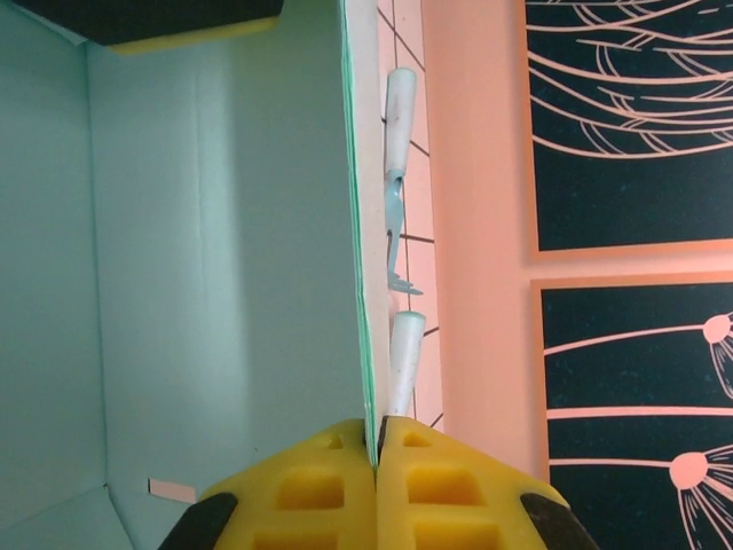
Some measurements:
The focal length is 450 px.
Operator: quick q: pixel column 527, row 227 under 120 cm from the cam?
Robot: yep
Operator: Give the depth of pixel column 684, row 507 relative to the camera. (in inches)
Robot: about 18.3 in
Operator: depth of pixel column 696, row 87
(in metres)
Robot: about 0.454 m
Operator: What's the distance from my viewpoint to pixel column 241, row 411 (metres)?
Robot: about 0.139 m
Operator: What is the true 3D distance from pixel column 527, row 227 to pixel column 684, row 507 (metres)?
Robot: about 0.334 m
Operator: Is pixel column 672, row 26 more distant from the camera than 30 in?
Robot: nope
